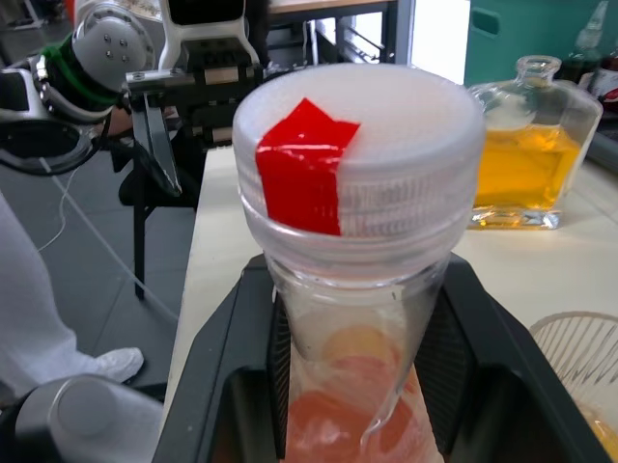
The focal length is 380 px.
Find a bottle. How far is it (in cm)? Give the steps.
Pixel: (542, 121)
Edges: (535, 56), (535, 228)
Apparent span = 228 - 56 = 172 px
Physical span ~ 14.8 cm
Distance = focal length * physical span / apparent span = 380 * 14.8 / 172 = 32.7 cm
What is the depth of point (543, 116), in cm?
29.9
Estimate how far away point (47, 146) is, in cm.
32.1
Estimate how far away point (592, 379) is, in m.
0.170
